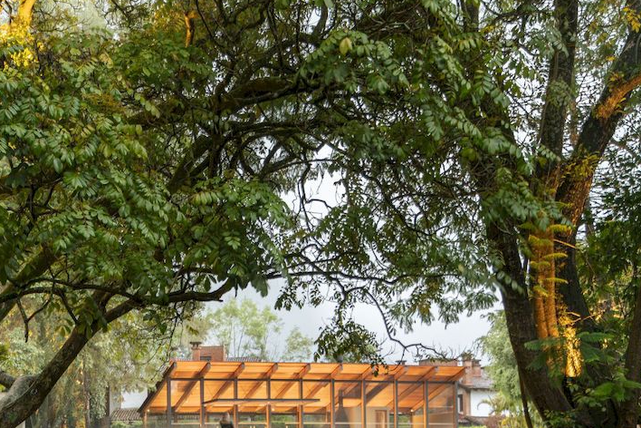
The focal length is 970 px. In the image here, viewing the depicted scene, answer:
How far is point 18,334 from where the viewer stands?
118 ft

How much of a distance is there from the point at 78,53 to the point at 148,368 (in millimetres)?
31691

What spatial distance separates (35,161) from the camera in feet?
31.4

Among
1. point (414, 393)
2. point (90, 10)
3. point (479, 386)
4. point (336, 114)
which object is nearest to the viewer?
point (336, 114)

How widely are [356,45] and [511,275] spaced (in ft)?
21.6

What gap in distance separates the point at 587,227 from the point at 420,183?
7513mm

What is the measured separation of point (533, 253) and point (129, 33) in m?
6.96

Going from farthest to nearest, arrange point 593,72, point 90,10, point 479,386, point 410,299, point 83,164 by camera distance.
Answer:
point 479,386
point 90,10
point 593,72
point 410,299
point 83,164

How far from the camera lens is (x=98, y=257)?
30.8 ft

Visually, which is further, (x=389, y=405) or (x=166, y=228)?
(x=389, y=405)

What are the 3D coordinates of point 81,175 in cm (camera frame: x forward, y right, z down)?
(880, -217, -35)

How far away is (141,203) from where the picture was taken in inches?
355

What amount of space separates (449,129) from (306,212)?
9.62 ft

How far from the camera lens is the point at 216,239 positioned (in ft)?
30.9

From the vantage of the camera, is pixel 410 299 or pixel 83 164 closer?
pixel 83 164

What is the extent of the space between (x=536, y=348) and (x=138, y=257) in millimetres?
7217

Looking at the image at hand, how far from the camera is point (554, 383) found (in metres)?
15.3

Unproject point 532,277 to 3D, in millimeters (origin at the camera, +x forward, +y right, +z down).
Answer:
(15565, 3387, 1020)

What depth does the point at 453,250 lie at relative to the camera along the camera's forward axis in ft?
34.7

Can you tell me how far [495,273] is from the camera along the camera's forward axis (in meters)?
11.8

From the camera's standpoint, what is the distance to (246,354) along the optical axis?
236ft

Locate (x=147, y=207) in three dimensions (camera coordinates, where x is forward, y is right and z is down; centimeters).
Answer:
(904, -162, -6)

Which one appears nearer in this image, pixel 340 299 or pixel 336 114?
pixel 336 114
